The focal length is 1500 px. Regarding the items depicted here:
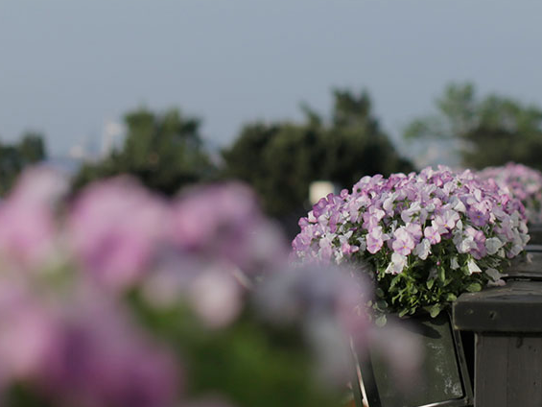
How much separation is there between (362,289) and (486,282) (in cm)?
258

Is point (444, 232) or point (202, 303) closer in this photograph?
point (202, 303)

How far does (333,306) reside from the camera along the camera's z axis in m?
1.09

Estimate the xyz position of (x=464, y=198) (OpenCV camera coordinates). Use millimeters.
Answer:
(482, -14, 3735)

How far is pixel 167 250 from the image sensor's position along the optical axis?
108cm

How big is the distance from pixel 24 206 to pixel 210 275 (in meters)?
0.14

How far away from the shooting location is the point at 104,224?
1.05 metres

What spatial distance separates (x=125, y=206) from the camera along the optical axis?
1.08 metres

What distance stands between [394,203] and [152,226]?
2.72 metres

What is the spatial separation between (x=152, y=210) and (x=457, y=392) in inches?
107

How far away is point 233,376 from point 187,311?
0.07 m

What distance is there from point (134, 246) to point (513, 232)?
2.81 meters

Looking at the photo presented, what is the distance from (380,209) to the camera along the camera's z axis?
3.76m

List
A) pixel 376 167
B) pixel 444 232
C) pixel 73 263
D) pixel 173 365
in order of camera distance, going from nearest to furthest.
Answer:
pixel 173 365
pixel 73 263
pixel 444 232
pixel 376 167

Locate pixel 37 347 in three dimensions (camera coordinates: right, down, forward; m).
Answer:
(-0.13, 0.08, 0.86)

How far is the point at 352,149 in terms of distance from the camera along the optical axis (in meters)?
64.8

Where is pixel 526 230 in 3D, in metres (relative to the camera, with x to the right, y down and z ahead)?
(0.65, 0.07, 3.86)

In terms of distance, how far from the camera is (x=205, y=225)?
3.68 ft

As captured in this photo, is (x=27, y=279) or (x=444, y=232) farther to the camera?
(x=444, y=232)

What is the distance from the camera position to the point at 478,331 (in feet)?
10.0

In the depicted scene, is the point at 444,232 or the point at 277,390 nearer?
the point at 277,390

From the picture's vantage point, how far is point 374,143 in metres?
67.0

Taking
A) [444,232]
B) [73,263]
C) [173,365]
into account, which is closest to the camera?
[173,365]
